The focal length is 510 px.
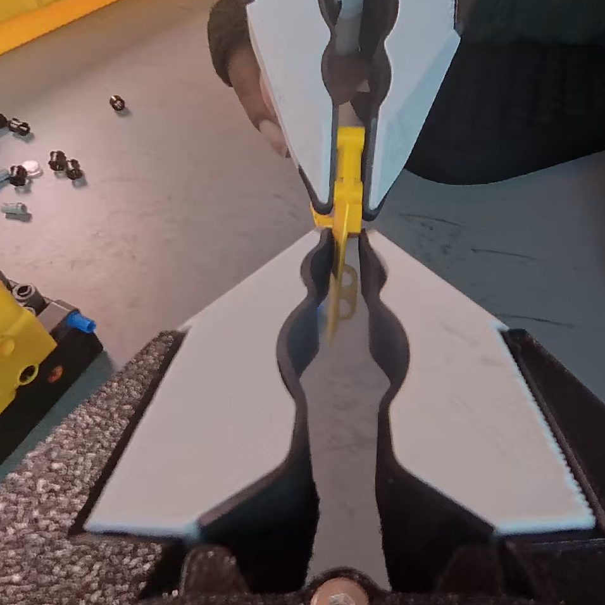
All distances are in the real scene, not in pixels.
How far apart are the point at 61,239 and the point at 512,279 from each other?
0.21m

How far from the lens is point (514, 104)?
0.913 feet

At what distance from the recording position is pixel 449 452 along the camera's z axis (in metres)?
0.07

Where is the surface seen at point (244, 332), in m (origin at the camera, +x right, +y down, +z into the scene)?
(-0.010, 0.005, 0.098)

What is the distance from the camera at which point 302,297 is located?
10.5 centimetres

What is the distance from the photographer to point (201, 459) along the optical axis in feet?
0.24

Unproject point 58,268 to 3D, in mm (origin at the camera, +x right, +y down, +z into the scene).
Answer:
(-106, -16, 238)

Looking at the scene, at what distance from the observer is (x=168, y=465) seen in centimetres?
7.4

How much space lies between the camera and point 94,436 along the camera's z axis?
7.9cm

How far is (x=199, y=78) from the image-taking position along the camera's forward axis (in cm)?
32.0

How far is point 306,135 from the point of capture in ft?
0.47

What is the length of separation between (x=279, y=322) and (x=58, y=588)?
2.07 inches

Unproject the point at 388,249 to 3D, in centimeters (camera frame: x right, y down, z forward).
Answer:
(2.1, -1.3, 12.0)

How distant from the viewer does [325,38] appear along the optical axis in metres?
0.15
